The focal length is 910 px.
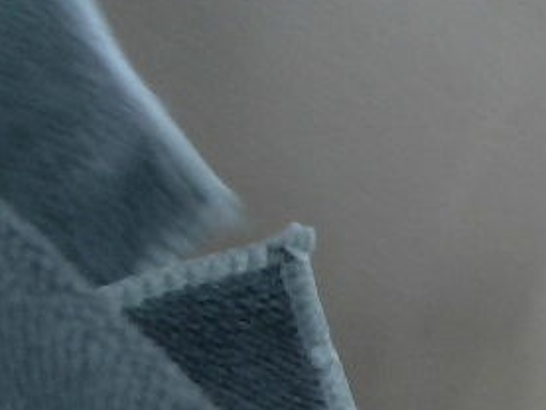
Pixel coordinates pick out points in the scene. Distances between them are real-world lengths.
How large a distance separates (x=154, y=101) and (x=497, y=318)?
85 mm

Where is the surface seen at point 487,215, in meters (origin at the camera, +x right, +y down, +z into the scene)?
(0.047, 0.002, 0.195)

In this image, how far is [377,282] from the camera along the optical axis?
0.619 ft

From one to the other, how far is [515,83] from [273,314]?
79mm

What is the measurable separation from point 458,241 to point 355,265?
0.02 metres

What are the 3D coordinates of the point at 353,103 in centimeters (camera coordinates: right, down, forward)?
(1.7, -2.1, 18.9)

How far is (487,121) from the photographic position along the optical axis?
196 millimetres

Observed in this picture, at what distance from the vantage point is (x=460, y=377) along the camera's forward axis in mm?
192

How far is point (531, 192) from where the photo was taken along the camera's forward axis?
0.647 feet

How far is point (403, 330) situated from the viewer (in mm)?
189

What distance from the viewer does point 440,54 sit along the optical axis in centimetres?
19.4

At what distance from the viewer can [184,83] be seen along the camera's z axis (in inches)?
7.14

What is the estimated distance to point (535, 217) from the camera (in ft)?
0.65

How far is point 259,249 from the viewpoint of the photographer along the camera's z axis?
0.16 metres

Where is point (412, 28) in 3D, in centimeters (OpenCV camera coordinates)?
(2.9, -3.7, 19.2)

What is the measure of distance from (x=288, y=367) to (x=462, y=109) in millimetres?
70

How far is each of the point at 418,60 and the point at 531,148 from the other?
3.2 cm
